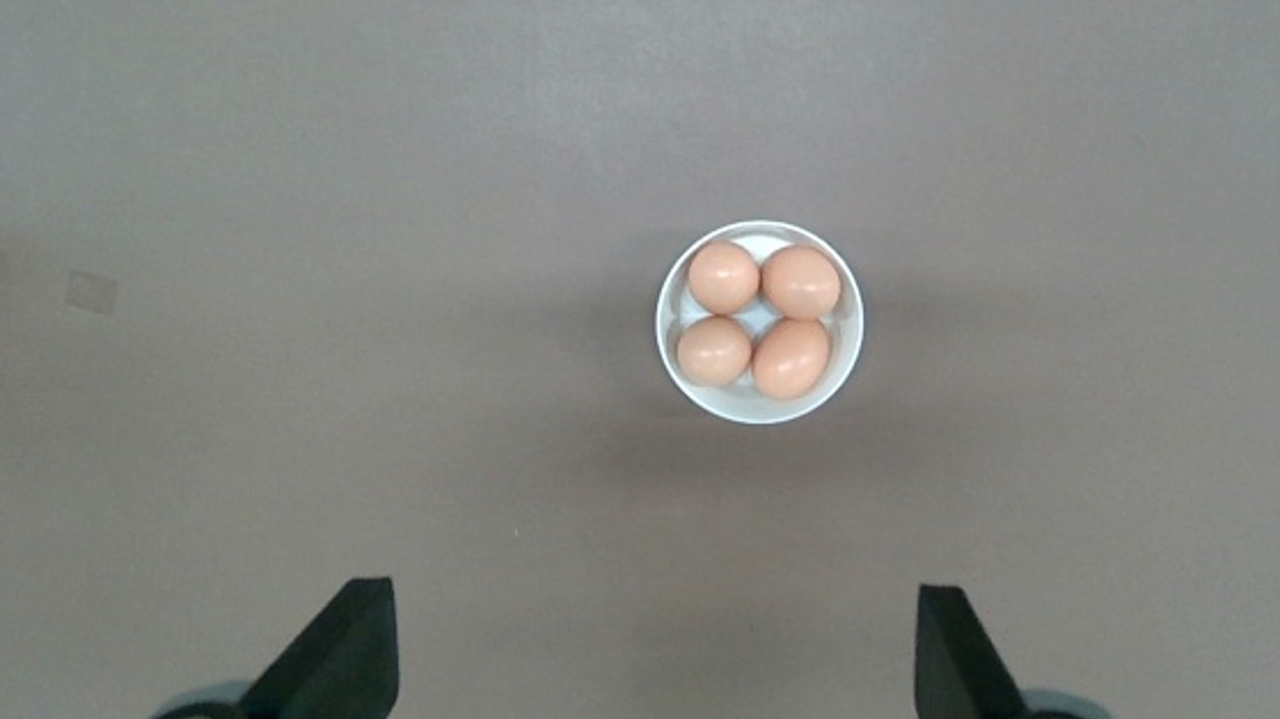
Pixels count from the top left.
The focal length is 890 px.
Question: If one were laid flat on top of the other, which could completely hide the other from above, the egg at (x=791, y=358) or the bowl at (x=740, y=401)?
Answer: the bowl

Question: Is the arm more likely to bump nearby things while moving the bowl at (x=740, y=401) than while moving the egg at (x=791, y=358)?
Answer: yes

